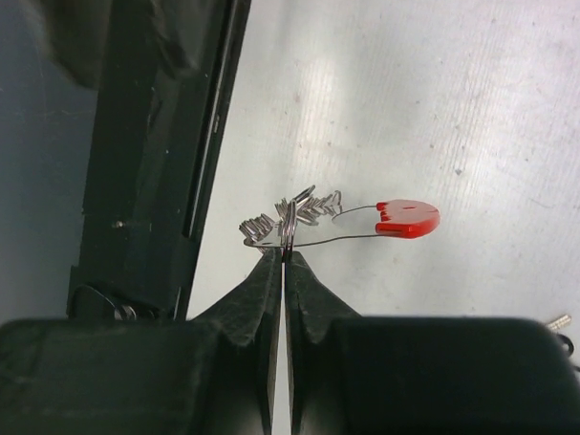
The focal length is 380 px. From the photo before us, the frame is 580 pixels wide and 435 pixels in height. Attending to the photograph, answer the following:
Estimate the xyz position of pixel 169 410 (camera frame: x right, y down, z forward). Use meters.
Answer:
(-0.009, 0.015, 0.030)

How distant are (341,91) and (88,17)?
284 mm

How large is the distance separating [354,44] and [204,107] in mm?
159

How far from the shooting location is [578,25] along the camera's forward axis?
283 millimetres

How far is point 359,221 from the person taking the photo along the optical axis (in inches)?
13.69

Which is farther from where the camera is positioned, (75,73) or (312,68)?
(312,68)

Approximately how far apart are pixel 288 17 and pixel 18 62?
336mm

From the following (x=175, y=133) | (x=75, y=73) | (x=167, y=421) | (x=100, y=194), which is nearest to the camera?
(x=167, y=421)

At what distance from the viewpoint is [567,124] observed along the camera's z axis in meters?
0.292

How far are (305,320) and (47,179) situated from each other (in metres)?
0.479

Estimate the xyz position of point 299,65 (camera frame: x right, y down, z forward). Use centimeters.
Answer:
(0.9, -14.1, 34.7)

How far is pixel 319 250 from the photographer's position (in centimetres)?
36.2

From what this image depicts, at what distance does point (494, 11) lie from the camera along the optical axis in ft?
0.975

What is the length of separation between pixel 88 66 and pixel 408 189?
294mm

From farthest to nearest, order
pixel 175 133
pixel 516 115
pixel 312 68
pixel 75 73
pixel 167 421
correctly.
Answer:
pixel 175 133, pixel 312 68, pixel 516 115, pixel 75 73, pixel 167 421

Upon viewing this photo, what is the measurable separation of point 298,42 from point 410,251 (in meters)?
0.218

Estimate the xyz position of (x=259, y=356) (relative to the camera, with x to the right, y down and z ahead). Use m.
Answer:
(-0.006, 0.025, 0.068)

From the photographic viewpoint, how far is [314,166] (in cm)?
35.4

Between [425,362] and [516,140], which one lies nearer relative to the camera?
[425,362]

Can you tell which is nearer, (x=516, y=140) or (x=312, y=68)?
(x=516, y=140)

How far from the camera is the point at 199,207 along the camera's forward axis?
0.398 metres

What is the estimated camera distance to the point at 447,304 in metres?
0.333

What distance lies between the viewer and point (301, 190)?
1.193ft
